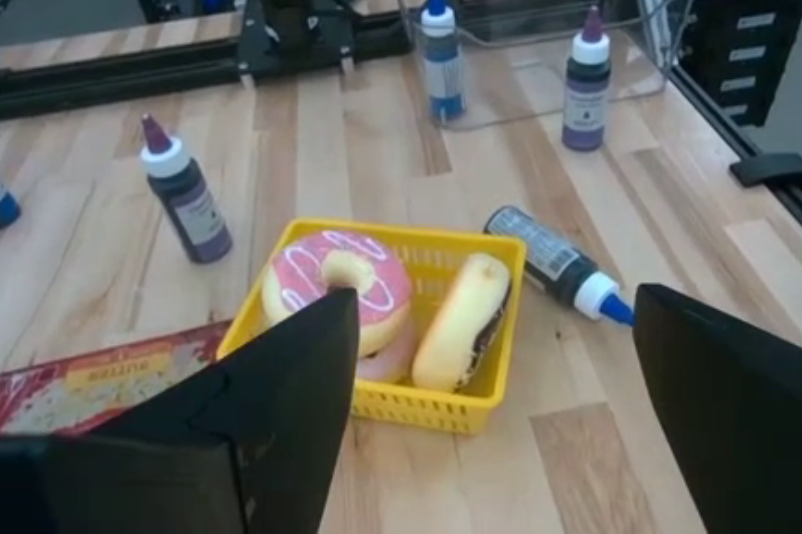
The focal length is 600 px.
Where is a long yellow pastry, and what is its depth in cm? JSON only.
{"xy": [464, 322], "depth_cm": 30.0}
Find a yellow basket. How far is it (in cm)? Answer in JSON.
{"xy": [407, 396], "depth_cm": 29.6}
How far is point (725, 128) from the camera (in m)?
0.53
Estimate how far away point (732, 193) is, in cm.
46.4
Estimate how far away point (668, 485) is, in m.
0.31
